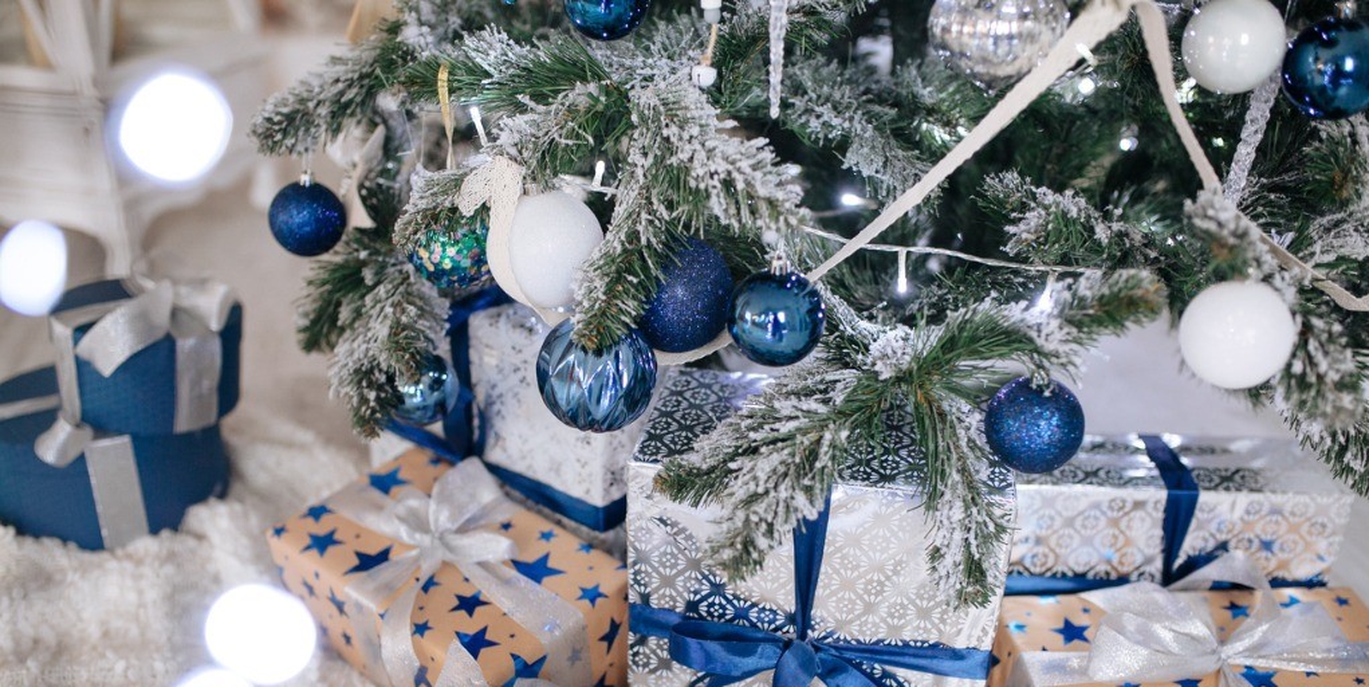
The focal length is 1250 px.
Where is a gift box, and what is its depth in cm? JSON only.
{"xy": [1175, 511], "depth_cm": 93.3}
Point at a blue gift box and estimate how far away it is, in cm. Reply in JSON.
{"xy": [148, 356], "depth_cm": 106.0}
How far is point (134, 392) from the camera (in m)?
1.06
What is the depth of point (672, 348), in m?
0.78
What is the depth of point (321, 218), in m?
0.94
